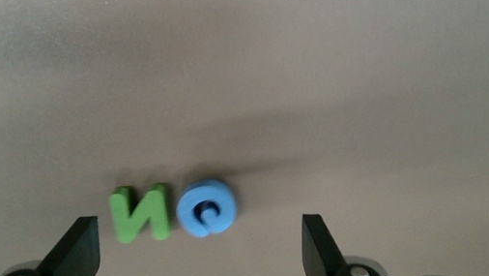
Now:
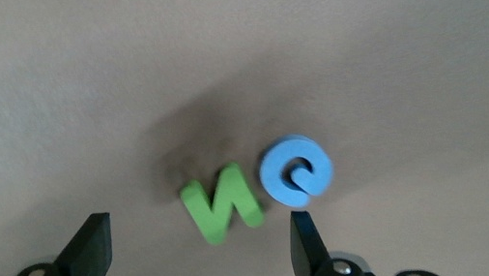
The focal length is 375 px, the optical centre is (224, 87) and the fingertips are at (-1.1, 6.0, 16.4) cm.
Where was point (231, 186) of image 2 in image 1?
[151, 205]
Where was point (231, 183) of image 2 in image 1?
[152, 202]
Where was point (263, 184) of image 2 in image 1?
[177, 211]
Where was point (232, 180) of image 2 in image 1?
[154, 200]
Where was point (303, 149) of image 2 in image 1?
[217, 196]
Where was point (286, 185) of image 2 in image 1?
[194, 219]
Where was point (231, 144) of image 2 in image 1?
[164, 170]
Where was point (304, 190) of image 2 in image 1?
[207, 227]
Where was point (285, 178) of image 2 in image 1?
[195, 214]
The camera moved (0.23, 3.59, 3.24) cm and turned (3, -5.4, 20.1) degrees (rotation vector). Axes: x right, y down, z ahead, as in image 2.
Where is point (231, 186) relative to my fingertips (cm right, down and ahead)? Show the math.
Same point in image 1: (151, 205)
Lens distortion: small
Corrected for the turn = (151, 205) rotated by (-3, 5.4, -20.1) degrees = (234, 238)
Parallax in y = 238 - 186 = 52 px
Pixels from centre = 238 - 87 = 151 px
Depth = (focal length * move down - pixels from centre * move ahead) / parallax = (375 * 3.59 - 151 * 3.24) / 52 = (1346.25 - 489.24) / 52 = 857.01 / 52 = 16.5 cm
Right of the camera = (x - centre x) * depth / focal length = (231 - 224) * 16.5 / 375 = 0.3 cm
Down from the camera = (y - centre y) * depth / focal length = (186 - 87) * 16.5 / 375 = 4.4 cm
Offset = (right, down, depth) - fingertips = (0.3, 4.4, 16.5) - (-1.1, 6.0, 16.4) = (1.4, -1.6, 0.1) cm
Between the fingers? maybe
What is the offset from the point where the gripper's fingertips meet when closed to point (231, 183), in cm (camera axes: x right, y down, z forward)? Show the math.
Same point in image 1: (152, 202)
Lens distortion: small
Corrected for the turn = (152, 202) rotated by (-3, 5.4, -20.1) degrees = (234, 234)
Parallax in y = 234 - 183 = 51 px
Pixels from centre = 234 - 87 = 147 px
Depth = (focal length * move down - pixels from centre * move ahead) / parallax = (375 * 3.59 - 147 * 3.24) / 51 = (1346.25 - 476.28) / 51 = 869.97 / 51 = 17.1 cm
Right of the camera = (x - centre x) * depth / focal length = (231 - 224) * 17.1 / 375 = 0.3 cm
Down from the camera = (y - centre y) * depth / focal length = (183 - 87) * 17.1 / 375 = 4.4 cm
Offset = (right, down, depth) - fingertips = (0.3, 4.4, 17.1) - (-1.1, 6.0, 16.4) = (1.4, -1.6, 0.7) cm
Between the fingers? maybe
